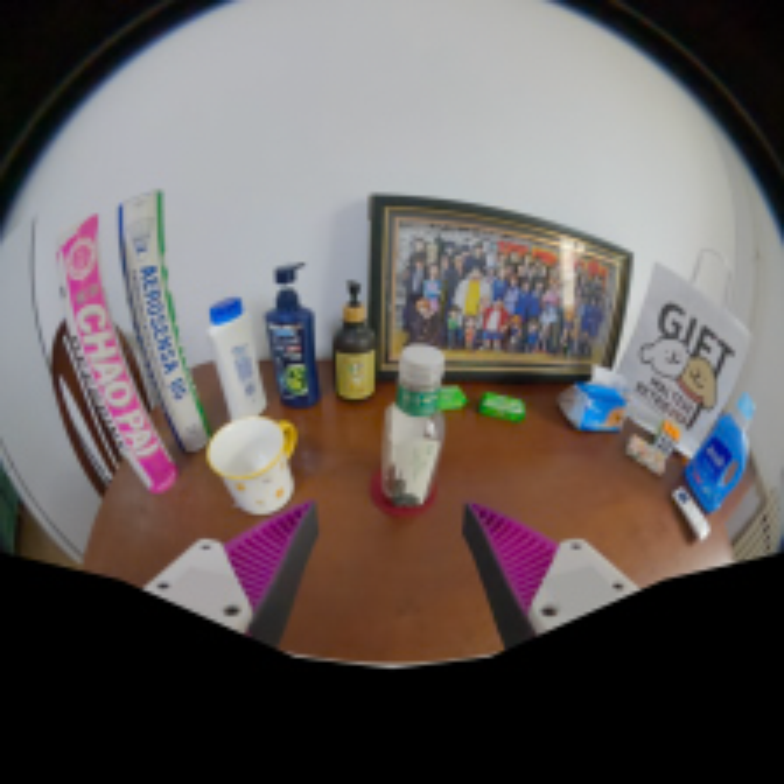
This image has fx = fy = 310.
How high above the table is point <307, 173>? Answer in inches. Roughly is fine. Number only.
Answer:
15
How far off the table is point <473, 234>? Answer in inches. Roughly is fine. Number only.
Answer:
11
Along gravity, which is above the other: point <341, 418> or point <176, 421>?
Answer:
point <176, 421>
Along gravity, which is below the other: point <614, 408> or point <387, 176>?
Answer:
point <614, 408>
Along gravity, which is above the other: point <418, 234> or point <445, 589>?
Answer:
point <418, 234>
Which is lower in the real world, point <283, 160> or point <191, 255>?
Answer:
point <191, 255>
